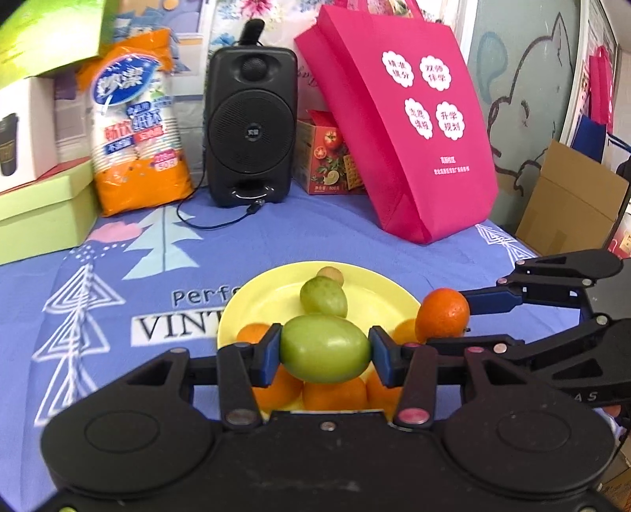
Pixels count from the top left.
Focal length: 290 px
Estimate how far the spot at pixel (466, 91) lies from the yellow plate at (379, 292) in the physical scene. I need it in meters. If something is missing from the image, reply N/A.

Approximately 0.453 m.

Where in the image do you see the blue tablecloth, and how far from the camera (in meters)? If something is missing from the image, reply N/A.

(118, 307), 0.225 m

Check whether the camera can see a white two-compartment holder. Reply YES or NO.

NO.

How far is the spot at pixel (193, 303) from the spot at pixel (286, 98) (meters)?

Approximately 0.285 m.

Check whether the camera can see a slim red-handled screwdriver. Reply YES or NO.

NO.

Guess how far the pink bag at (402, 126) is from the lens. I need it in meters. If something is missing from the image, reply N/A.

Approximately 0.376 m.

